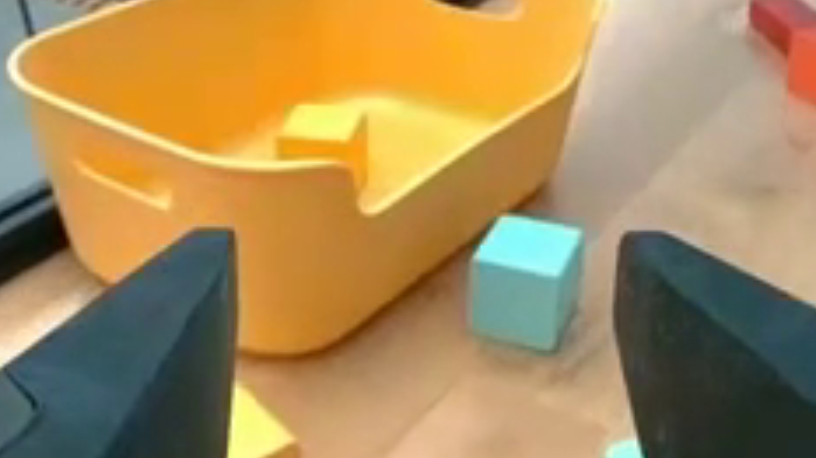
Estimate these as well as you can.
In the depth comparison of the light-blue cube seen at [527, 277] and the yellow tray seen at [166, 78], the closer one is the light-blue cube.
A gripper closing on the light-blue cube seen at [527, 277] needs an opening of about 34mm.
